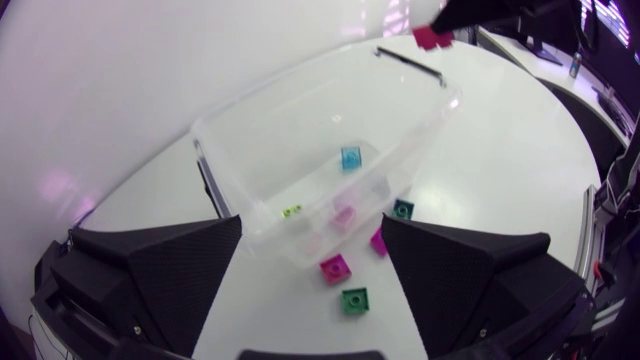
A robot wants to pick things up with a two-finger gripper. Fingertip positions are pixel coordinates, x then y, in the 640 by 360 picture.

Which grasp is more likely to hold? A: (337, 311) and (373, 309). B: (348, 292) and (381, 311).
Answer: A

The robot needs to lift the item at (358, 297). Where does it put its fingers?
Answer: [[339, 314], [370, 287]]

